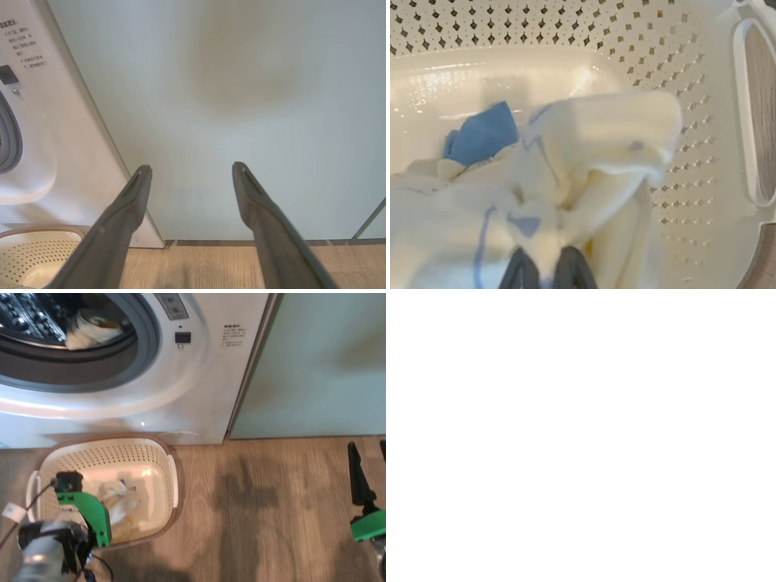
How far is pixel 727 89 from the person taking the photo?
0.828 ft

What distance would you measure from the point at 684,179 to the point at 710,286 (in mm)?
77

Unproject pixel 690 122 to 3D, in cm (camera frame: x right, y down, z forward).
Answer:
(6.7, -1.2, 28.8)

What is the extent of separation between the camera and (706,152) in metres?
0.271

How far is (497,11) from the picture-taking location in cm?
31.3

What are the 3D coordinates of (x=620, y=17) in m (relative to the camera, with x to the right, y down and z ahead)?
(0.024, -0.083, 0.310)

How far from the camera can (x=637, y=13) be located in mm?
298

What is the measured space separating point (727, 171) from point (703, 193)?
0.023m

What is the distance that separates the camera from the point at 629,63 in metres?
0.341

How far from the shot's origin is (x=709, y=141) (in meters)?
0.271

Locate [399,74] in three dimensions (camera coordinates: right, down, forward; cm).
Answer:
(-14.4, -5.4, 34.6)

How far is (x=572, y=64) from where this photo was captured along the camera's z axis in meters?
0.369

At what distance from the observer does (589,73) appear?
370 mm

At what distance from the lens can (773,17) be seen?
0.223 metres

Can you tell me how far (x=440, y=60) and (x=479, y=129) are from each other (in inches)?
2.52
